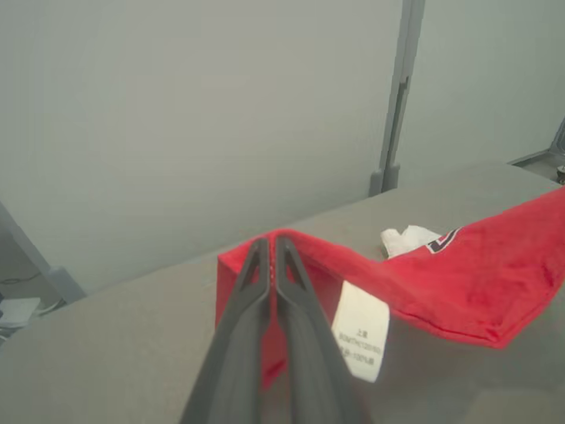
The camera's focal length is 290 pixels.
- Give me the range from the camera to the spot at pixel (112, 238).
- About 27 in
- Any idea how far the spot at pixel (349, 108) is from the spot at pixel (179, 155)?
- About 17 in
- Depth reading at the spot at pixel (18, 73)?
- About 17 in
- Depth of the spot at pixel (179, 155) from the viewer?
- About 25 in
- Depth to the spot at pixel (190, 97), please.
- About 23 in
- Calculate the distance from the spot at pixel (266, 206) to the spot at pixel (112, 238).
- About 15 in
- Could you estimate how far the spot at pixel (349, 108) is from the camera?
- About 29 in
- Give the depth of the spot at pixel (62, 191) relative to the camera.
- About 23 in
